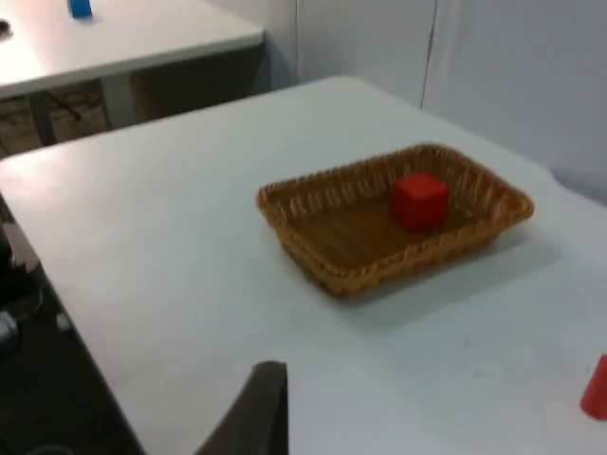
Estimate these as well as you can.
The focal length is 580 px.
Question: Give me the depth of the point at (297, 409).
Answer: 513 mm.

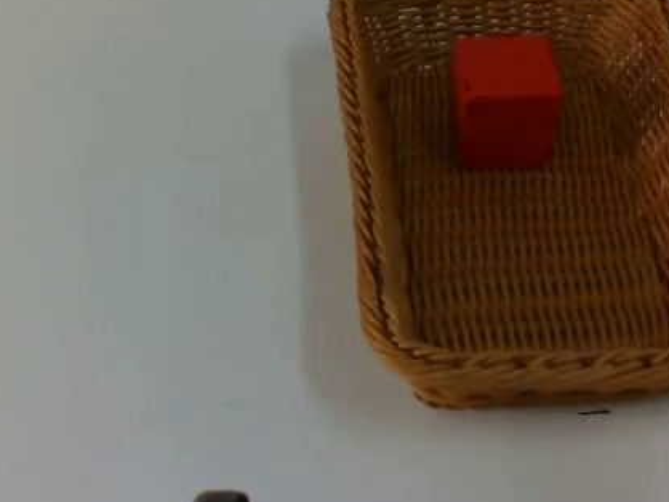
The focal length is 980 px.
Question: Give me the depth of the point at (552, 406).
Answer: 467 mm.

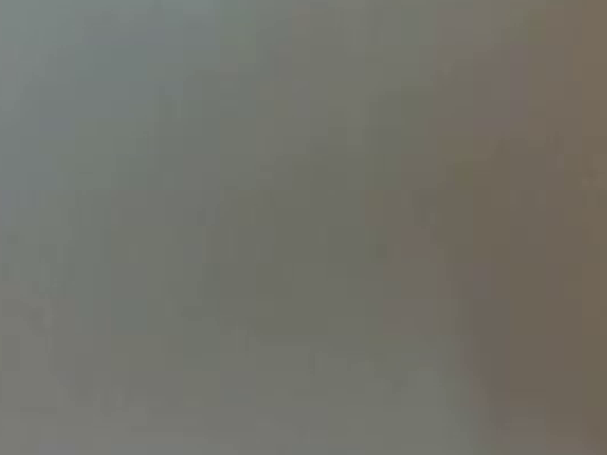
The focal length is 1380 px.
Question: Give me the depth of the point at (492, 442).
Answer: 135 mm.

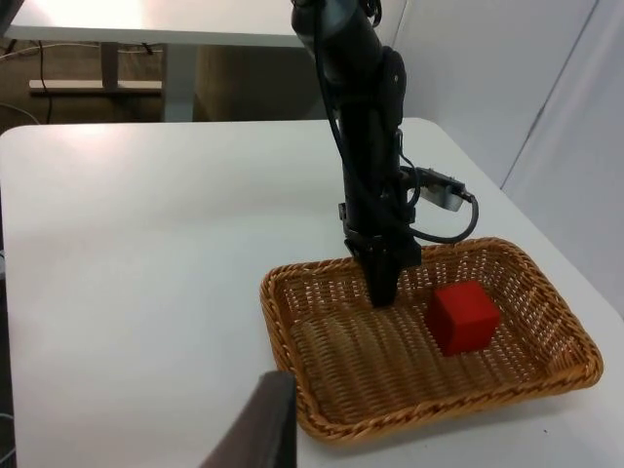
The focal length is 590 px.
Question: Give me the depth of the point at (555, 180).
Answer: 833 mm.

